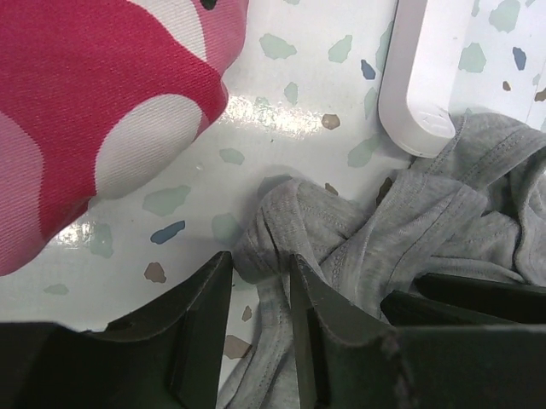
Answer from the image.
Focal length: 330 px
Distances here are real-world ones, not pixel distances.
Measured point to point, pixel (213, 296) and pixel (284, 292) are 6.6 cm apart.
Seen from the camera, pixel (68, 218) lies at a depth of 8.8 cm.
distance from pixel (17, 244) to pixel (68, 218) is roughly 1.3 cm
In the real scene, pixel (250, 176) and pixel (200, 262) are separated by 4.7 cm, point to point.
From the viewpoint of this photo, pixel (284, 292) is 16.2 cm away.
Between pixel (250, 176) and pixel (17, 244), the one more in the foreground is pixel (17, 244).
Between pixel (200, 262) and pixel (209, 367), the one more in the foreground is pixel (209, 367).
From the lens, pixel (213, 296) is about 10.2 cm away.
